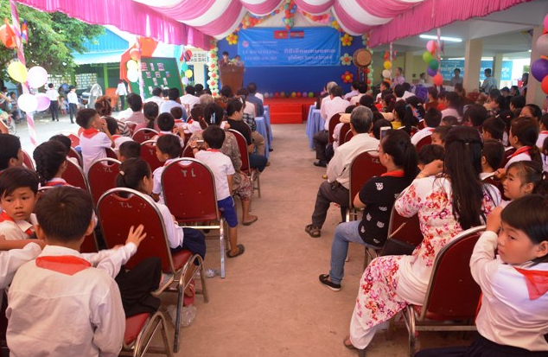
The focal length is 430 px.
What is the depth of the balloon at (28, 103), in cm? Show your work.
Endpoints: (17, 102), (37, 102)
Physical size ≈ 23.2 cm
Size in pixels = 37 - 17 = 20 px
Depth = focal length * physical size / size in pixels = 430 * 23.2 / 20 = 498.8 cm
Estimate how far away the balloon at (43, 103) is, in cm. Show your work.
Endpoints: (42, 92), (42, 111)
Physical size ≈ 25.5 cm
Size in pixels = 111 - 92 = 19 px
Depth = focal length * physical size / size in pixels = 430 * 25.5 / 19 = 577.1 cm
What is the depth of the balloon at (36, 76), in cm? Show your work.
Endpoints: (37, 65), (37, 89)
Physical size ≈ 29.5 cm
Size in pixels = 89 - 65 = 24 px
Depth = focal length * physical size / size in pixels = 430 * 29.5 / 24 = 528.5 cm
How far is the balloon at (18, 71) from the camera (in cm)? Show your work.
Endpoints: (18, 60), (18, 82)
Physical size ≈ 23.7 cm
Size in pixels = 82 - 60 = 22 px
Depth = focal length * physical size / size in pixels = 430 * 23.7 / 22 = 463.2 cm
